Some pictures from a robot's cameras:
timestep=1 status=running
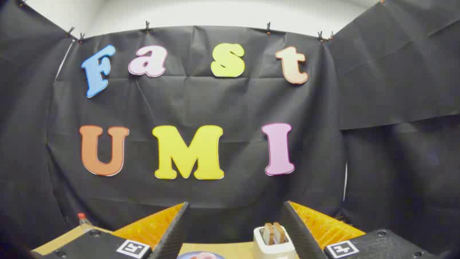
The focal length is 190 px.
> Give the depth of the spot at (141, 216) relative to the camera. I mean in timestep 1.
75.2 cm
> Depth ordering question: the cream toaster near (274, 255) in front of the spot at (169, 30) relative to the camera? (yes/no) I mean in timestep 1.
yes
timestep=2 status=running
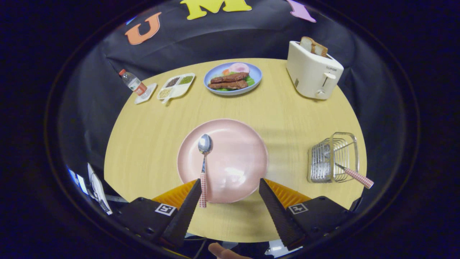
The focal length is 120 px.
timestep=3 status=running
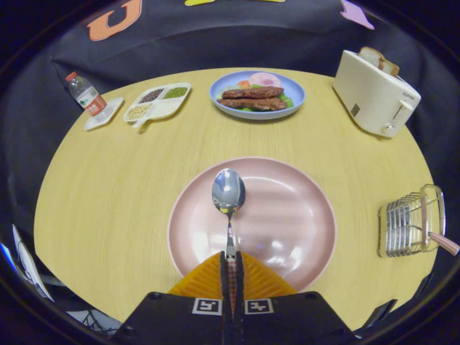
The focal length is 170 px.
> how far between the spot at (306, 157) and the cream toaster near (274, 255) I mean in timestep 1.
64.2 cm
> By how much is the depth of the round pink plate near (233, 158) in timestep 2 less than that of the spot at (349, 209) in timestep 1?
52.5 cm
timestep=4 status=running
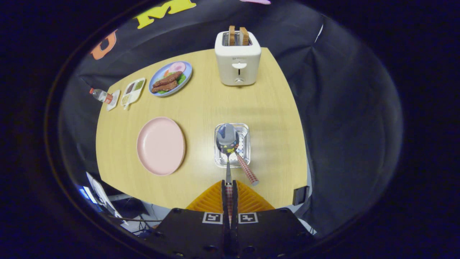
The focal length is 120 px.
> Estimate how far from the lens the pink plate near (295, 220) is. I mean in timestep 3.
19.3 cm
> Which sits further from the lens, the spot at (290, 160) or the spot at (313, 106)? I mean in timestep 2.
the spot at (313, 106)
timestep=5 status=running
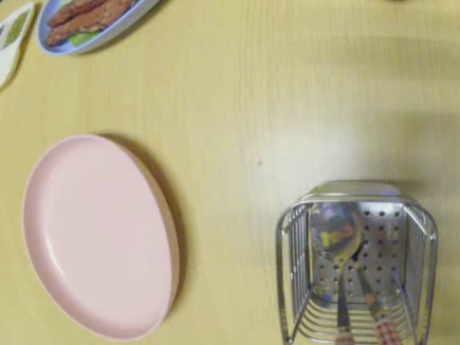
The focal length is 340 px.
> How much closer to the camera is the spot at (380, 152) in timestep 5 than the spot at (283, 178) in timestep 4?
7.7 cm
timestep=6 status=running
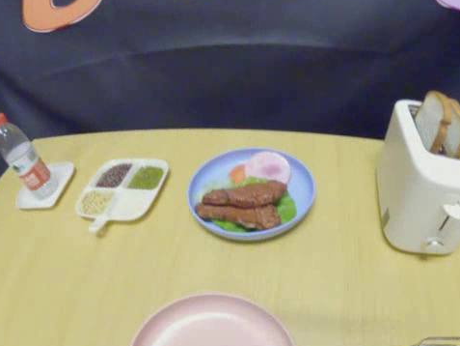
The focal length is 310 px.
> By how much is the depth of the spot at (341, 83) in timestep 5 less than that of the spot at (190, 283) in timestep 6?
14.8 cm
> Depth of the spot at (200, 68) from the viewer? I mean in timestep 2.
45.2 cm
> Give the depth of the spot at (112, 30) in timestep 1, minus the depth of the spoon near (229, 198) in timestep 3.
77.6 cm
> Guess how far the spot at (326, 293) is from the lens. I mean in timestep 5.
23.4 cm
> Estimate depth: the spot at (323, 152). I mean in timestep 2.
16.7 cm
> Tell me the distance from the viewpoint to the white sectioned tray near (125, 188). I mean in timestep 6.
53.7 cm
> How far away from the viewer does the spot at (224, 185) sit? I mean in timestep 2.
22.4 cm
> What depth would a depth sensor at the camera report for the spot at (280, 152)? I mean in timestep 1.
89.7 cm
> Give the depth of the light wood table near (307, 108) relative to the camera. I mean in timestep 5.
25.2 cm
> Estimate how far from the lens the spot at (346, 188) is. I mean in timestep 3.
21.5 cm
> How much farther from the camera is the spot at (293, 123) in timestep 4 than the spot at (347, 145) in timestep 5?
11.0 cm
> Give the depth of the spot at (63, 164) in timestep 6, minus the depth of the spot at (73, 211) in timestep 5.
30.1 cm
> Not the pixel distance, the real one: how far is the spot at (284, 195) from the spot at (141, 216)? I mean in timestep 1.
74.4 cm
